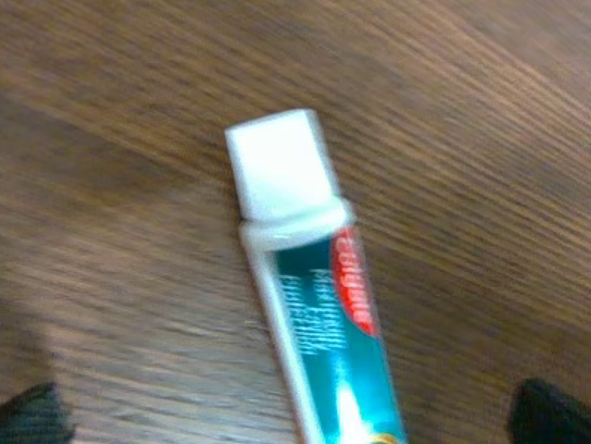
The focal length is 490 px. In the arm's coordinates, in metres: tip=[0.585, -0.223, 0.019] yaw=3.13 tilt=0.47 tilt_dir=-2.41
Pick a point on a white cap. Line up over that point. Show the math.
White cap: pixel (284, 174)
Spot straight below the gripper: (258, 365)
Gap right in the image ≈ -0.001 m
Gap up in the image ≈ 0.046 m
Image right, in the arm's axes = (cos(yaw), sin(yaw)) = (cos(3.13), sin(3.13)) = (-1.000, 0.012)
Image up, in the arm's axes = (-sin(yaw), cos(yaw)) = (-0.012, -1.000)
Move = gap right × image right + gap up × image up = -0.001 × (-1.000, 0.012) + 0.046 × (-0.012, -1.000) = (0.000, -0.046) m
New position = tip + move = (0.585, -0.223) + (0.000, -0.046) = (0.585, -0.269) m
Length of the move = √(0.000² + (-0.046)²) = 0.046 m
Lined up to begin with (within 0.02 m)? 0.046 ≥ 0.02, so no
